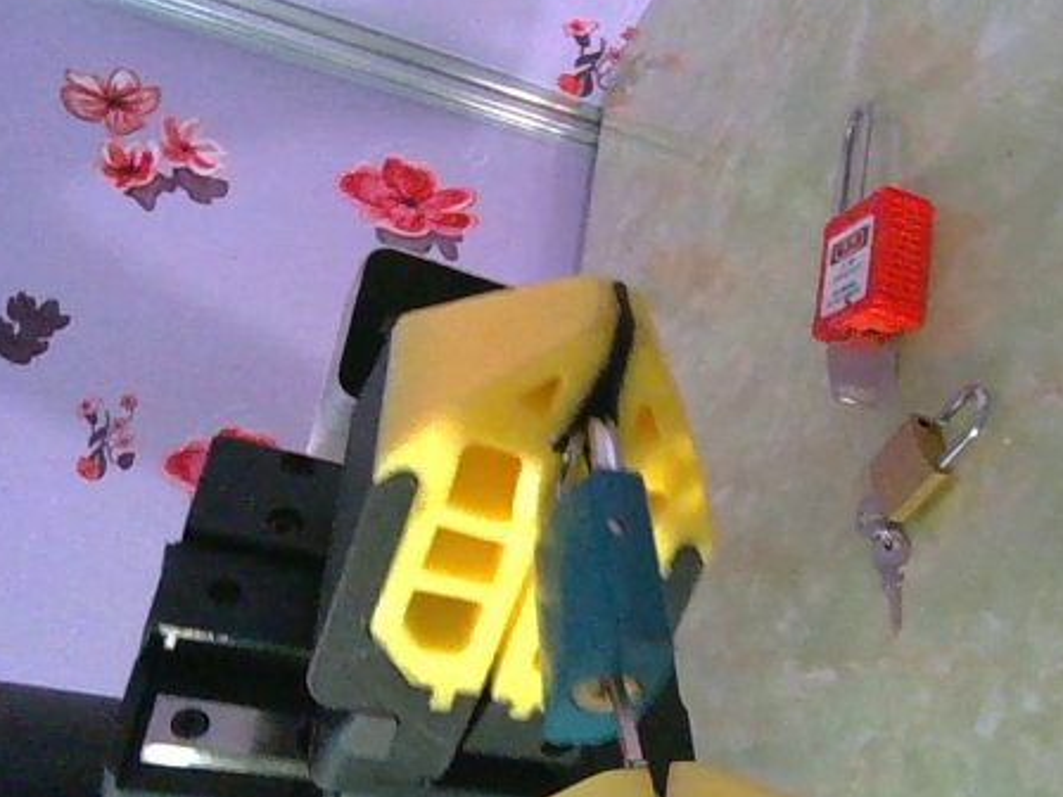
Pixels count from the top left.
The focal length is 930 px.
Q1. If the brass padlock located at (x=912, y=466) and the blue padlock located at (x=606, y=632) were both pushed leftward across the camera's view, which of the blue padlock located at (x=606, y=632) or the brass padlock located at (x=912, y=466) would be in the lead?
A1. the blue padlock

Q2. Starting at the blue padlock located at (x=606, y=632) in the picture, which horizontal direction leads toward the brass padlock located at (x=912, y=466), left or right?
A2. right

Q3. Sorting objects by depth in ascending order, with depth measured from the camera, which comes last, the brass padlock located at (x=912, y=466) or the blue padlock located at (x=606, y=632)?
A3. the brass padlock

